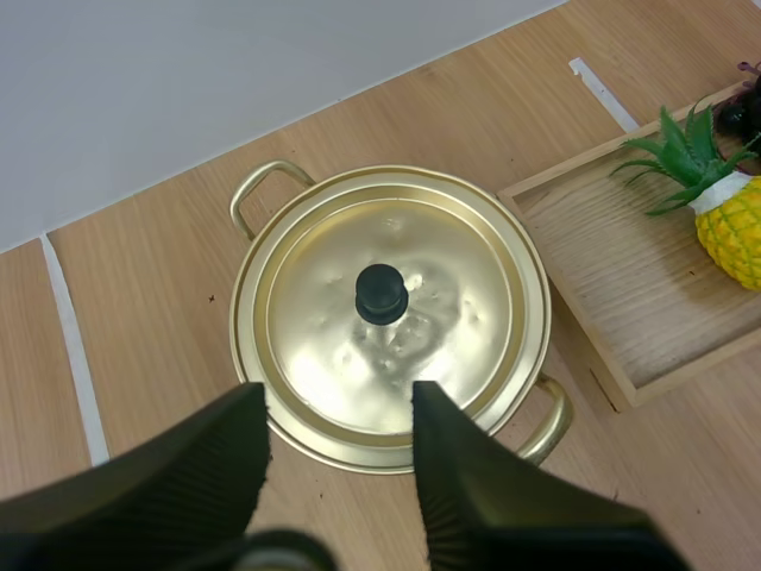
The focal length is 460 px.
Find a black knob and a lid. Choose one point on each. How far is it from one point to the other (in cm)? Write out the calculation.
Black knob: pixel (382, 300), depth ≈ 21.9 cm
Lid: pixel (395, 276), depth ≈ 22.1 cm
Gap in the image plane ≈ 1.3 cm
Depth gap = 22.1 - 21.9 = 0.2 cm
Total distance = sqrt(gap in the image plane^2 + depth gap^2) = sqrt(1.3^2 + 0.2^2) = 1.3 cm
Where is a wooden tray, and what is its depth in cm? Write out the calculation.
Location: (651, 314)
Opposite edges: (580, 156), (687, 379)
Span in pixels = sqrt((687 - 580)^2 + (379 - 156)^2) = 247 px
Real span ≈ 15.9 cm
Depth = focal length * real span / span in pixels = 460 * 15.9 / 247 = 29.6 cm
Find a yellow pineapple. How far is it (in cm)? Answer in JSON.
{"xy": [722, 195], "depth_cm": 26.9}
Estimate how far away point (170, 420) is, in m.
0.31
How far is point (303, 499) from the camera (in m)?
0.28
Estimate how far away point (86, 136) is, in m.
0.39
